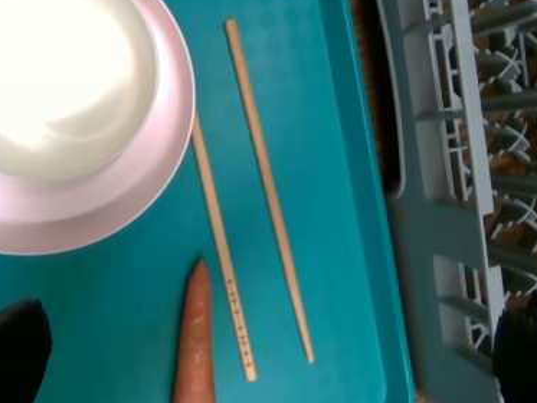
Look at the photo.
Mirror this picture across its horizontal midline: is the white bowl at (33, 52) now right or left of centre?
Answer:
Left.
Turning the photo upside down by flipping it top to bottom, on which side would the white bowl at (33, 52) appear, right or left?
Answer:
Left.
